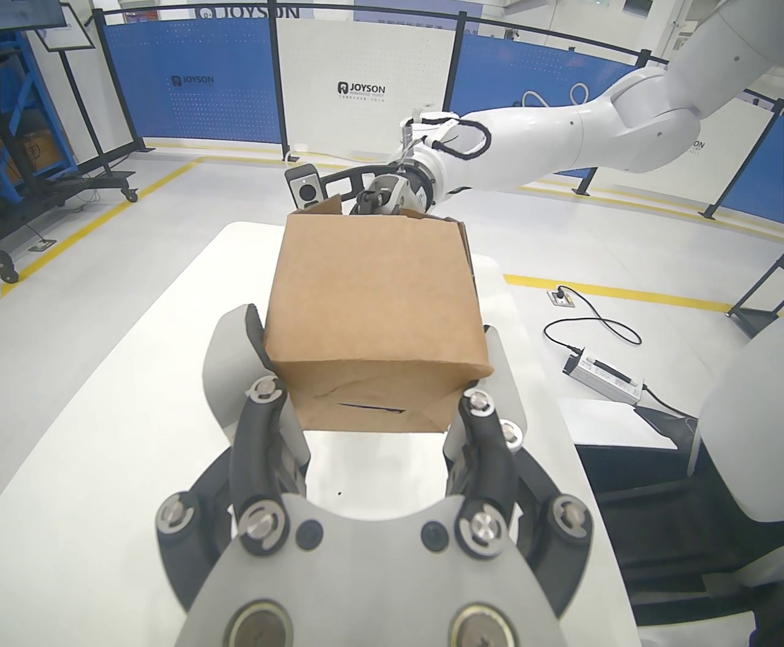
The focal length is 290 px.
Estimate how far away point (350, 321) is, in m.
0.103
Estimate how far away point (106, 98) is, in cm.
233.2
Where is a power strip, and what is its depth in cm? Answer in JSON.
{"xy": [584, 367], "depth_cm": 113.9}
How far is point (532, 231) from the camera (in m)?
2.123
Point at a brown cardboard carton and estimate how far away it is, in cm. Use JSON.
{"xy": [374, 336], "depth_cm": 10.1}
